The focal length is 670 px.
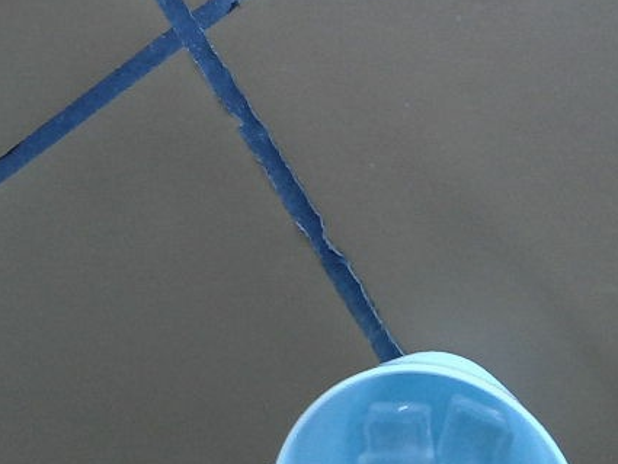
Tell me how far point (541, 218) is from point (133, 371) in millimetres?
170

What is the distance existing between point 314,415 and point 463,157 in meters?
0.12

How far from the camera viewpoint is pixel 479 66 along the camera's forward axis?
244 mm

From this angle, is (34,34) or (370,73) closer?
(370,73)

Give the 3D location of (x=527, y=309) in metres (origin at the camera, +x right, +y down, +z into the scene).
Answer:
(0.078, 0.027, 0.241)

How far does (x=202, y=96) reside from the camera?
0.27 metres

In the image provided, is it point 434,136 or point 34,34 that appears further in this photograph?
point 34,34

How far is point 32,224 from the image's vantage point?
28.8 cm

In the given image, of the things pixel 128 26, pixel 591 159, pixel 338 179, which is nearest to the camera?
pixel 591 159

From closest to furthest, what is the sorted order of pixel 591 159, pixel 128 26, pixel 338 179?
pixel 591 159, pixel 338 179, pixel 128 26

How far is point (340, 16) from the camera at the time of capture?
25.7cm

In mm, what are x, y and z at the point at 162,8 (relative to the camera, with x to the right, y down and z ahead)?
(-61, -93, 274)

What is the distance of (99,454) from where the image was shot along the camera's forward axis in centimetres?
28.0

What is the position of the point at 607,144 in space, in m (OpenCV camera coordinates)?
(0.105, -0.031, 0.234)

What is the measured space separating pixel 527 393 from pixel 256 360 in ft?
0.33

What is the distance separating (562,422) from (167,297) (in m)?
0.15

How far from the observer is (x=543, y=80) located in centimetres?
23.9

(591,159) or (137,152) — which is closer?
(591,159)

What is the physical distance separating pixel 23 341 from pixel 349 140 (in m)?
0.16

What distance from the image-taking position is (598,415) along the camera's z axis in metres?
0.23

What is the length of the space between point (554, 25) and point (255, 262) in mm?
143

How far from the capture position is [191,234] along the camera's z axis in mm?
271

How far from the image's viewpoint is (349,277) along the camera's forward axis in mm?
256
